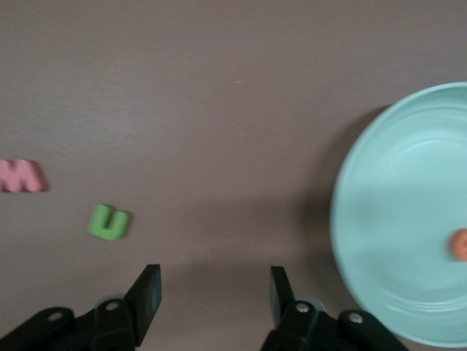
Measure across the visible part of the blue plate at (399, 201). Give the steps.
Physical size ~ 17.2 cm
Edge pixels: (399, 102), (399, 333)
Size in pixels = 333 - 102 = 231 px
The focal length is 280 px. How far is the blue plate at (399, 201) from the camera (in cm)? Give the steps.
Depth = focal length * physical size / size in pixels = 280 * 17.2 / 231 = 20.8 cm
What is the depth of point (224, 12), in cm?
21.8
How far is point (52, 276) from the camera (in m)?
0.220
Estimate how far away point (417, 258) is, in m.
0.230
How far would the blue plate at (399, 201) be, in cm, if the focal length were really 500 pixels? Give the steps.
Depth = focal length * physical size / size in pixels = 500 * 17.2 / 231 = 37.2 cm
